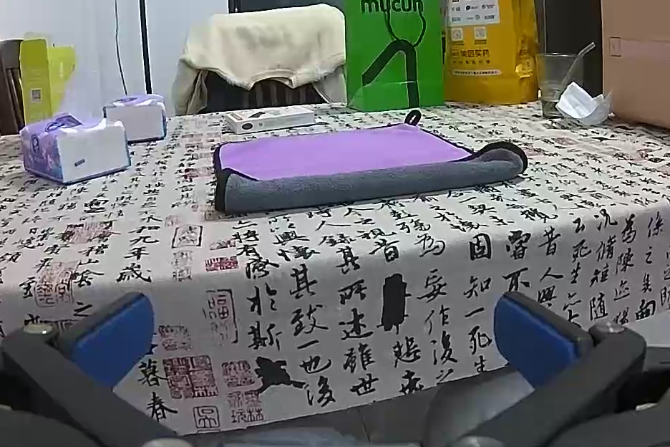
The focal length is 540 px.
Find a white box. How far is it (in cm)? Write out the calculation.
Position in the image: (298, 116)
Opposite edges: (225, 124), (316, 115)
Size in pixels = √((316 - 225)² + (124 - 115)²) = 91 px
True size ≈ 14.7 cm
Depth = focal length · true size / size in pixels = 540 · 14.7 / 91 = 87.2 cm
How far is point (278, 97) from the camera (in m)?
1.808
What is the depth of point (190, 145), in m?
0.759
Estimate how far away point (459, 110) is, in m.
0.948
